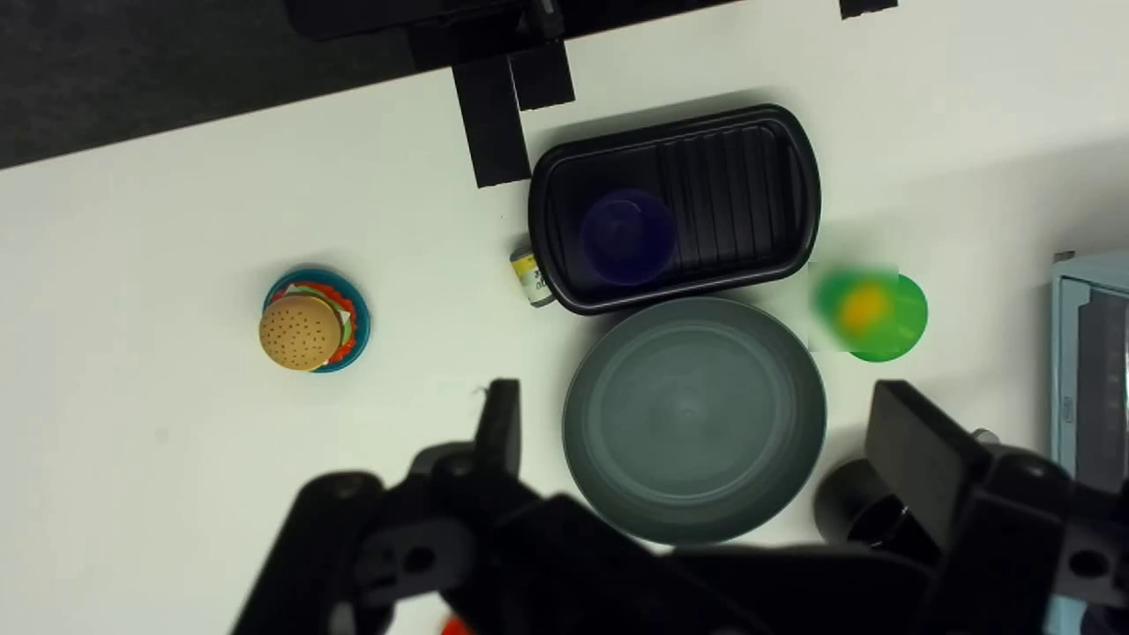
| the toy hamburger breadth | 9.8 centimeters |
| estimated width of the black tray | 15.3 centimeters |
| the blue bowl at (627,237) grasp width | 7.8 centimeters |
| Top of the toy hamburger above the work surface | 6.6 centimeters |
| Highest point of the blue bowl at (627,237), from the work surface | 7.4 centimeters |
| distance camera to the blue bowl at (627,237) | 53.6 centimeters |
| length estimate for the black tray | 26.0 centimeters |
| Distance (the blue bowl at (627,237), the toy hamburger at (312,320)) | 28.0 centimeters |
